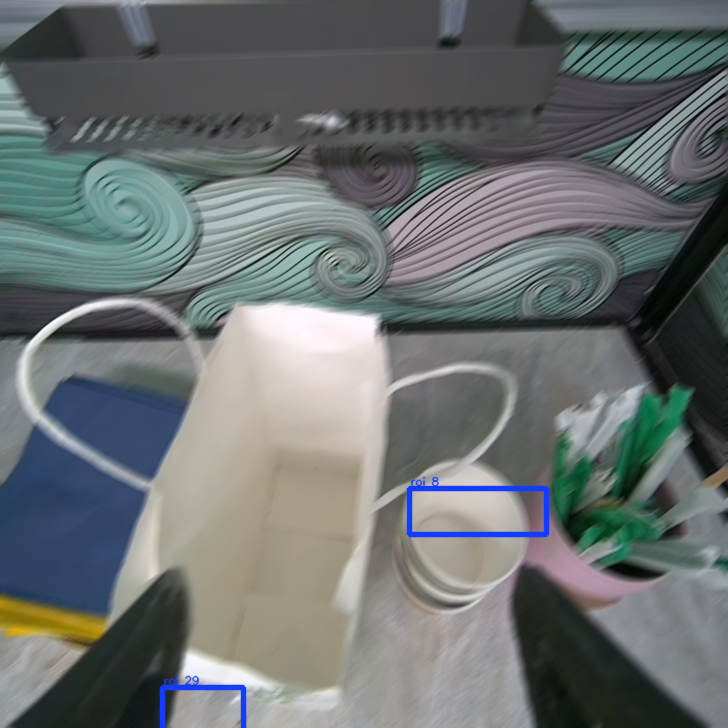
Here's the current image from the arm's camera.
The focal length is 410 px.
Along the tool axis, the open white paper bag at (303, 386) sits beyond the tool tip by 26.4 cm.
